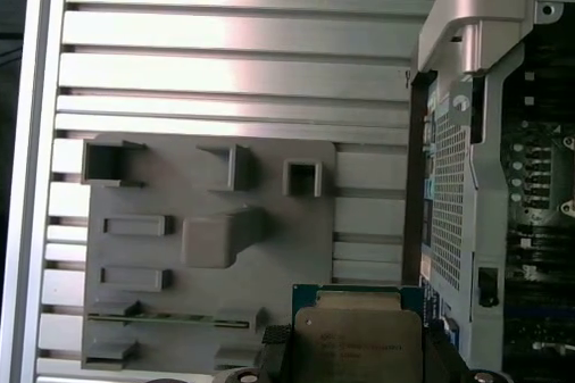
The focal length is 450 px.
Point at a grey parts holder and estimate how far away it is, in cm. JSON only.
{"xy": [207, 224], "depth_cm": 25.7}
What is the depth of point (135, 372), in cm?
39.6
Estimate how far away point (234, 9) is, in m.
0.414
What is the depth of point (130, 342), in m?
0.393
